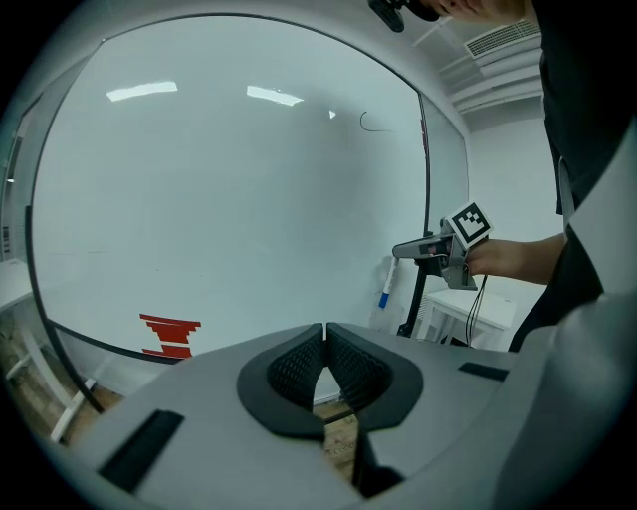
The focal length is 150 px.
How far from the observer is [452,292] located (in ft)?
3.420

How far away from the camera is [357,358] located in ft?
0.232

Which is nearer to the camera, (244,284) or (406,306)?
(244,284)

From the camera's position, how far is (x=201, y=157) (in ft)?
0.589

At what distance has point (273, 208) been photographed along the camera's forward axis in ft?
0.788

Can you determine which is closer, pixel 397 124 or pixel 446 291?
pixel 397 124

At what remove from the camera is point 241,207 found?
0.722 ft

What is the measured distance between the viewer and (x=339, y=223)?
11.55 inches

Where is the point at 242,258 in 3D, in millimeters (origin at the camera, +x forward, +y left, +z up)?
(232, 129, -10)

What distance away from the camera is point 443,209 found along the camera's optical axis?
0.906 metres

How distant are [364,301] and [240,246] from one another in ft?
0.979

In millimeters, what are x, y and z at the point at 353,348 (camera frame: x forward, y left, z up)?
(75, -19, -53)

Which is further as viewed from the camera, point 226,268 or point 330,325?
point 226,268

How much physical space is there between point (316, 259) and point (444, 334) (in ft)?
6.544

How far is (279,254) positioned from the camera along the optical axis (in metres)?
0.256

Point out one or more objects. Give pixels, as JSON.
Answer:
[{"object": "marker", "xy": [387, 285]}]

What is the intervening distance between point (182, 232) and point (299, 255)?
200mm

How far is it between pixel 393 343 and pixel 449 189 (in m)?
1.415
